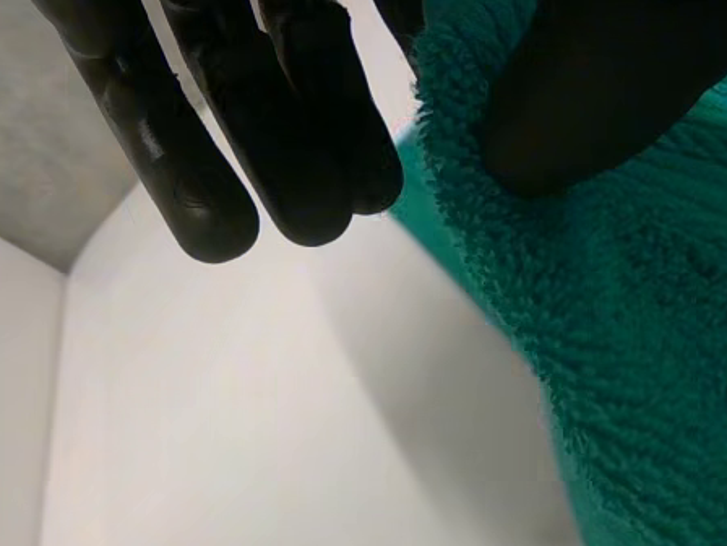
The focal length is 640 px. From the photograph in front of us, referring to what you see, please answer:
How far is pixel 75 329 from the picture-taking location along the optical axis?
54.0cm

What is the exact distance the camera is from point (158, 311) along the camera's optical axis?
43.6 centimetres

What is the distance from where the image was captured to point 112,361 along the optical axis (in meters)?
0.44

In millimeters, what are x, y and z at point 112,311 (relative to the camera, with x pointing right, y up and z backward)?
(-194, -29, -500)

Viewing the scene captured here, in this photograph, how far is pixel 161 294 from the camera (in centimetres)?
44.9

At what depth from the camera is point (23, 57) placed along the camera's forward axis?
0.58 metres

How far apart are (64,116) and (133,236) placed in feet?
0.48

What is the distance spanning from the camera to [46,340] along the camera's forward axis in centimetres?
54.0

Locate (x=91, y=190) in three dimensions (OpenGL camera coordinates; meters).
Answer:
(-0.277, 0.084, -0.653)

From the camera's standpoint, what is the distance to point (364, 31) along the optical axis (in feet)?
1.61

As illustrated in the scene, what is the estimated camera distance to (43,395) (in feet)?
1.57

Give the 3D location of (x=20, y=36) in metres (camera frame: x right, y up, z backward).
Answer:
(-0.307, 0.211, -0.567)

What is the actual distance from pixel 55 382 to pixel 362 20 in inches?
14.72

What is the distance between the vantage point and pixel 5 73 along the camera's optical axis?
57.8cm
